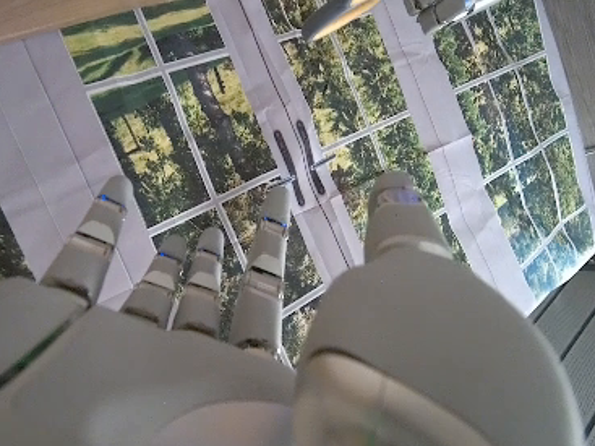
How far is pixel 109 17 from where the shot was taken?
1.634 ft

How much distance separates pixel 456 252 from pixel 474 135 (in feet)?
0.85

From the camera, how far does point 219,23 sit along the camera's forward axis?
59.1cm

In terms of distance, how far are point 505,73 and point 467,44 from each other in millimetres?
135

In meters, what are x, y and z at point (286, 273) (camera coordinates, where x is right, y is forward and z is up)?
(-0.022, 0.588, -0.077)

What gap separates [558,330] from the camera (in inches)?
72.05

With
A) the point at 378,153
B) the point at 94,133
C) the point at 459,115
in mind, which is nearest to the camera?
the point at 94,133

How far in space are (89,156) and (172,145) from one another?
11.7cm

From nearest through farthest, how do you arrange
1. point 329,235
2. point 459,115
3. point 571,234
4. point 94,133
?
point 94,133 → point 329,235 → point 459,115 → point 571,234

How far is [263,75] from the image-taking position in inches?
24.25

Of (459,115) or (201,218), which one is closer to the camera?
(201,218)

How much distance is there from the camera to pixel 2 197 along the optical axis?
404 mm

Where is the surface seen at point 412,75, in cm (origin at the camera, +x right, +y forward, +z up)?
(22.7, 79.0, 27.5)

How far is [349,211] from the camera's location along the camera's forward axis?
66.2 cm

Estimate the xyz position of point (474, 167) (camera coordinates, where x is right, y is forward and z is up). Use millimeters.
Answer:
(378, 856, 109)

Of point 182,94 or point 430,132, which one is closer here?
point 182,94

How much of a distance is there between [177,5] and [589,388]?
1.81 m

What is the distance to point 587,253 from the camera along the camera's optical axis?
1067 mm

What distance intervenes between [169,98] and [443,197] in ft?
1.85

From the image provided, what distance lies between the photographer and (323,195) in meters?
0.64

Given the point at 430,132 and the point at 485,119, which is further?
the point at 485,119

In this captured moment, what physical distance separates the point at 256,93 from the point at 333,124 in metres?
0.15

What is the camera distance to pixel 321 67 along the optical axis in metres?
0.68
